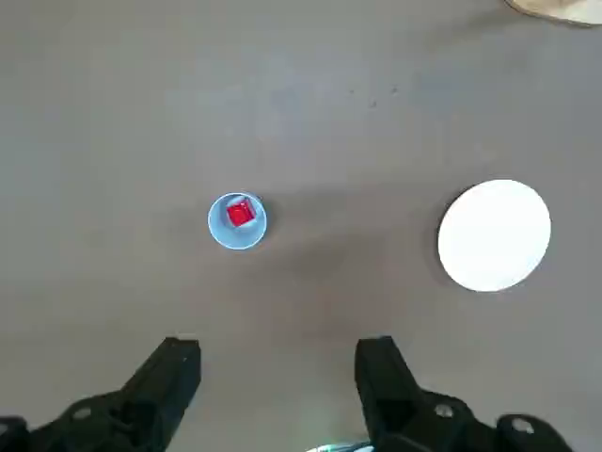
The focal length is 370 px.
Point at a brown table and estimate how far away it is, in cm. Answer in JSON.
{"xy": [113, 113], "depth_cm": 51.5}
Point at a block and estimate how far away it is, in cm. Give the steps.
Pixel: (241, 213)
Edges: (229, 218), (251, 208)
Size in the image = √((251 − 229)² + (218 − 208)²) = 24 px
True size ≈ 3.4 cm
Distance from the camera = focal length × true size ÷ size in the image = 370 × 3.4 ÷ 24 = 52.4 cm
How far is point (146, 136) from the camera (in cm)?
52.5
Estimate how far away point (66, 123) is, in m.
0.515
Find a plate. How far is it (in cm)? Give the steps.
Pixel: (494, 234)
Edges: (494, 180), (494, 291)
Size in the image = 291 − 180 = 111 px
True size ≈ 18.4 cm
Distance from the camera = focal length × true size ÷ size in the image = 370 × 18.4 ÷ 111 = 61.3 cm
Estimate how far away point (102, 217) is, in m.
0.550
